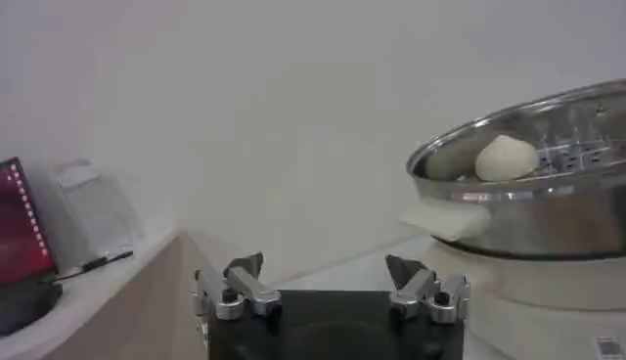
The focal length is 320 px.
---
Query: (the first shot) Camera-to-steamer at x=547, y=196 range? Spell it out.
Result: Two hundred forty-nine millimetres
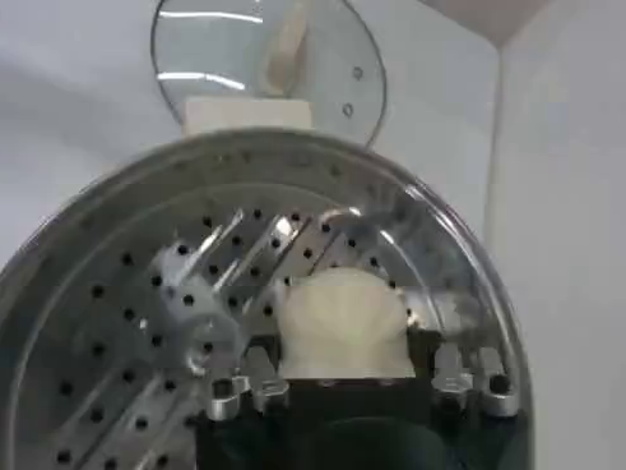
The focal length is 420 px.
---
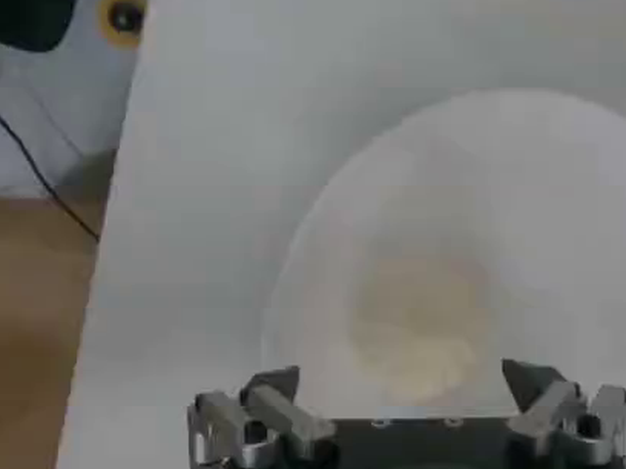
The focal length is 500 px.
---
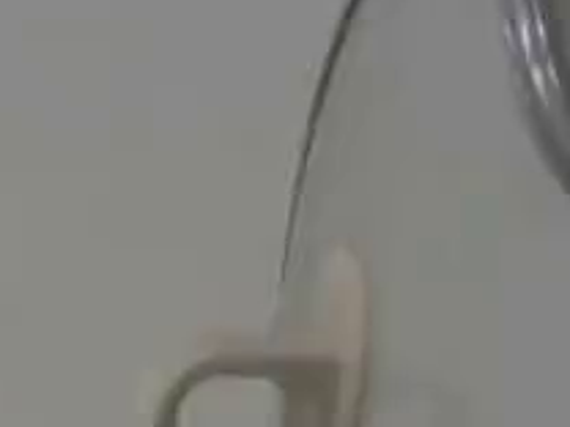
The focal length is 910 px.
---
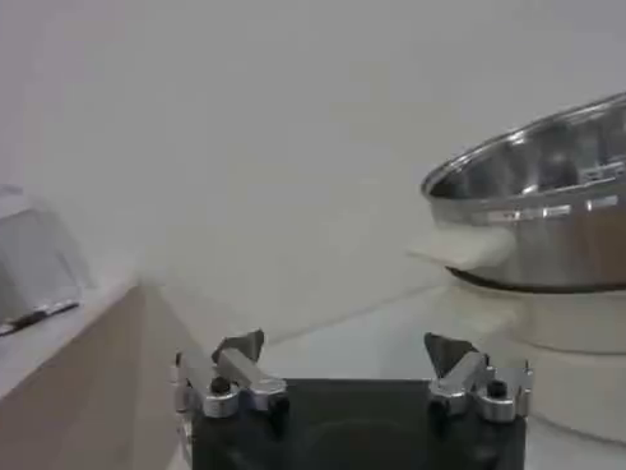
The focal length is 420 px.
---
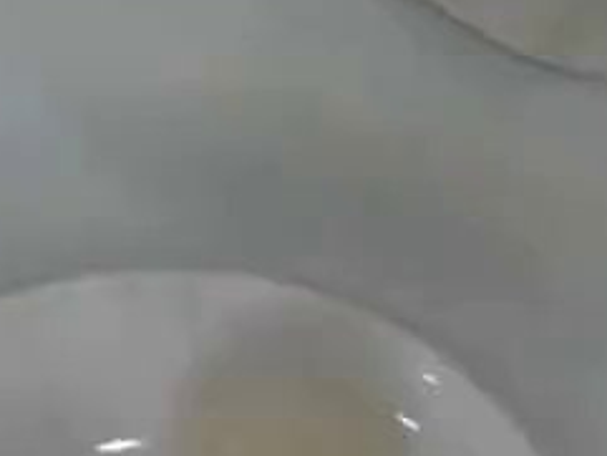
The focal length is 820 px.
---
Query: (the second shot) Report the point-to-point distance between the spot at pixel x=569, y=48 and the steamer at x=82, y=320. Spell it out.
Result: Six hundred millimetres
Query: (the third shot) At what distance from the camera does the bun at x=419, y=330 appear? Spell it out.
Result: Two hundred eighty-three millimetres
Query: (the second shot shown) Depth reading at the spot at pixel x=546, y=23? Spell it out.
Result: Five hundred sixty-three millimetres
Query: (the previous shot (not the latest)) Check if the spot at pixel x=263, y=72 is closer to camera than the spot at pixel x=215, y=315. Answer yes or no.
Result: Yes
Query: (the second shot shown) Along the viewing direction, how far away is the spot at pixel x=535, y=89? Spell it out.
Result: Five hundred forty-nine millimetres
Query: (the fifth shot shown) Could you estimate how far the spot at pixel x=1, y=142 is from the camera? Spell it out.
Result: Six hundred seventy-eight millimetres
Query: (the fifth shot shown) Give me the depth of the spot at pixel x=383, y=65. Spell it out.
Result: Six hundred twenty-six millimetres
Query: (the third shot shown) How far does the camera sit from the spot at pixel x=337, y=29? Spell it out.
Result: Three hundred two millimetres
